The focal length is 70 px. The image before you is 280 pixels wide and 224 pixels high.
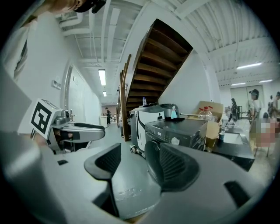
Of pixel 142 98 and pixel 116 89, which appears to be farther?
pixel 116 89

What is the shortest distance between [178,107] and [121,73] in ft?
6.845

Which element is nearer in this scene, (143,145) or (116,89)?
(143,145)

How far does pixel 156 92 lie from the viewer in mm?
2322

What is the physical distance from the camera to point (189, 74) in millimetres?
1351

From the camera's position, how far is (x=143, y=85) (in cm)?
182.6

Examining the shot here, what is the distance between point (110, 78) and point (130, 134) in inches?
93.99

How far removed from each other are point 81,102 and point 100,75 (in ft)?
3.346

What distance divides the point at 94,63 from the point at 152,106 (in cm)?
196.5

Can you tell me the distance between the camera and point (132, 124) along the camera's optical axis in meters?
1.430

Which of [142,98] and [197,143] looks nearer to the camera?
[197,143]

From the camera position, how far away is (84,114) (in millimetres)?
1603

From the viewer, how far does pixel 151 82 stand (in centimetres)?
171.4

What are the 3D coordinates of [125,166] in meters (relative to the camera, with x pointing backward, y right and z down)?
(-0.997, -0.271, 1.044)

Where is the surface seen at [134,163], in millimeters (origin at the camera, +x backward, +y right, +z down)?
(-1066, -95, 1029)

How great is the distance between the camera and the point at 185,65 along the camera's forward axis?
54.34 inches

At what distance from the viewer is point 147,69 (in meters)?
1.364
